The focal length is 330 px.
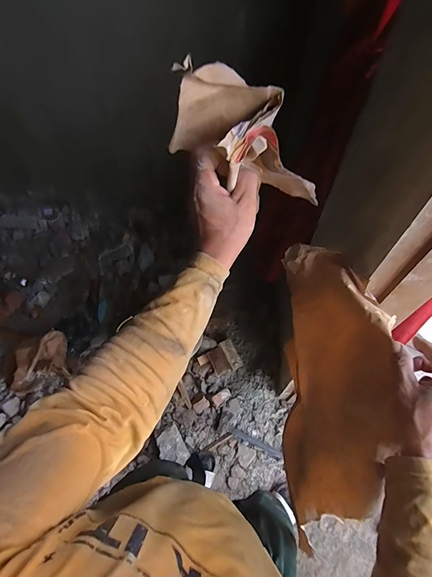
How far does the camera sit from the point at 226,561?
0.32 meters

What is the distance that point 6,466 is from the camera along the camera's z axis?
248mm

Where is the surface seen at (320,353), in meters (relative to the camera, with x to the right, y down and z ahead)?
(0.162, 0.100, 0.513)

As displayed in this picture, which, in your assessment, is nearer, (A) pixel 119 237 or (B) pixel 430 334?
(B) pixel 430 334

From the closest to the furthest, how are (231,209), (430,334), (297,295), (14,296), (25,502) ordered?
1. (25,502)
2. (231,209)
3. (297,295)
4. (430,334)
5. (14,296)

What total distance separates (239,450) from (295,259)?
914 millimetres

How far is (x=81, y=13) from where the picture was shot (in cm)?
136.7

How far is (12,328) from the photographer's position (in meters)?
1.50

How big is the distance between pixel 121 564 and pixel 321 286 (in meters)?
0.44

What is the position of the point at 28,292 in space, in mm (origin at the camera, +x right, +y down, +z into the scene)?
(-886, 19, 1598)

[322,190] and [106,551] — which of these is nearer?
[106,551]

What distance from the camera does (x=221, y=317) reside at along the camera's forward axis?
1.42 meters

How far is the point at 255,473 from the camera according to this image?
119.0cm

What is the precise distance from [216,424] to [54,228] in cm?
127.3

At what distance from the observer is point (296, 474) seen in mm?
557

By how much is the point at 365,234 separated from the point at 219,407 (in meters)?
0.96

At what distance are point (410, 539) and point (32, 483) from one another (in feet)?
1.12

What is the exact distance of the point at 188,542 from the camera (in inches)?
12.14

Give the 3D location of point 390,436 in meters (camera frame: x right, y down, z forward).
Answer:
(0.209, 0.176, 0.395)

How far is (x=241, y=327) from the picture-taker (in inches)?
56.32

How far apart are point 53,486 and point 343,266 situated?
1.458 feet

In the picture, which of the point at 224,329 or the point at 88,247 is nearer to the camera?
the point at 224,329

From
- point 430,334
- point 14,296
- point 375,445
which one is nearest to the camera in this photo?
point 375,445
